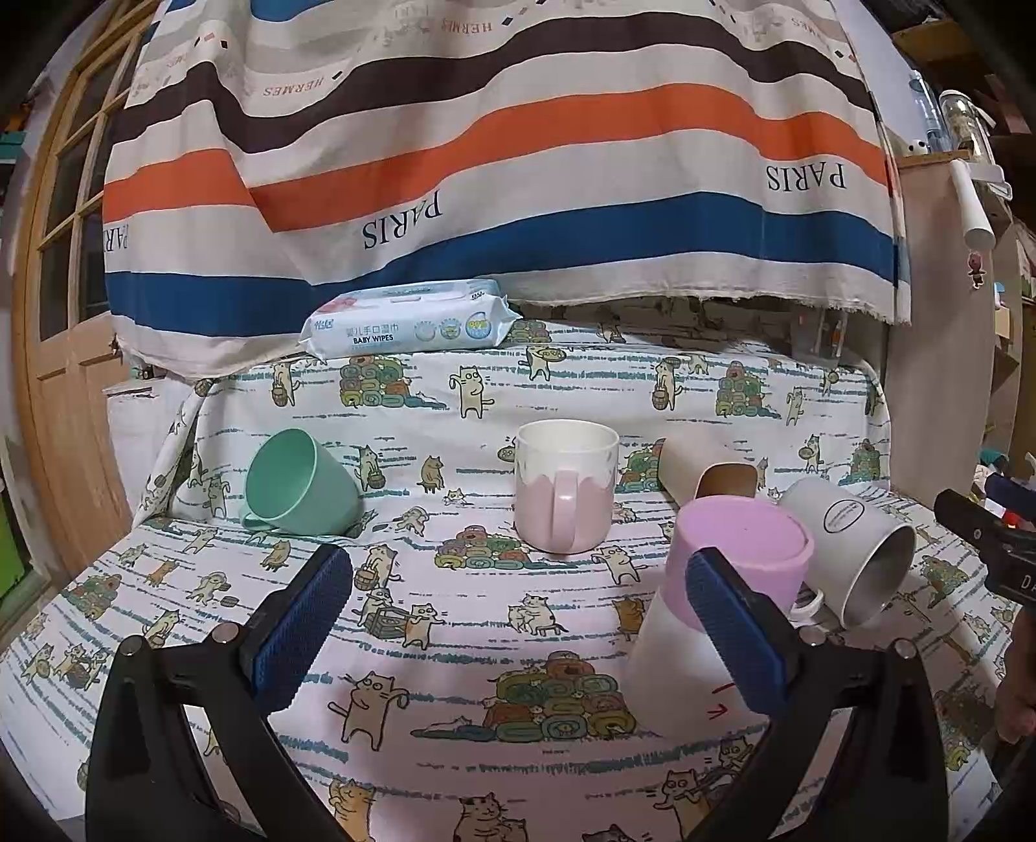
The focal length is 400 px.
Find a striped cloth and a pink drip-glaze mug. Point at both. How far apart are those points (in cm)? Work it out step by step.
Striped cloth: at (300, 153), depth ≈ 31.1 cm
Pink drip-glaze mug: at (566, 460), depth ≈ 28.6 cm
Difference across the image ≈ 42.9 cm
Depth difference = 31.1 − 28.6 = 2.5 cm
Total distance = √(difference across the image² + depth difference²) = √(42.9² + 2.5²) = 43.0 cm
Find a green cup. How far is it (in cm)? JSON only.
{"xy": [315, 492], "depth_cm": 30.7}
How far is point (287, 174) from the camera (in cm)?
31.7
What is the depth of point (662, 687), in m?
0.146
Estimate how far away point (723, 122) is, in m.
0.291
